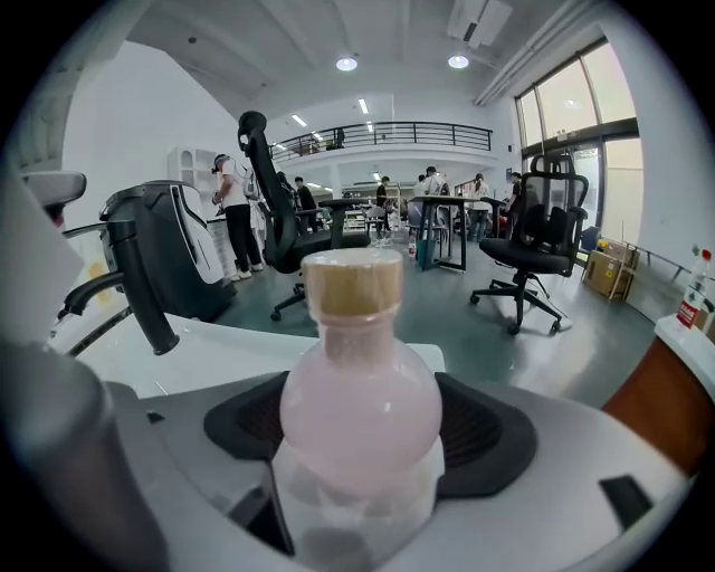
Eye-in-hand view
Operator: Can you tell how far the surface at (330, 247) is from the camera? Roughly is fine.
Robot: 0.8 m
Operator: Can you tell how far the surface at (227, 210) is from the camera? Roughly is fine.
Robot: 1.5 m
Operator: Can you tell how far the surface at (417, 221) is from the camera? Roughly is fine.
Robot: 2.2 m
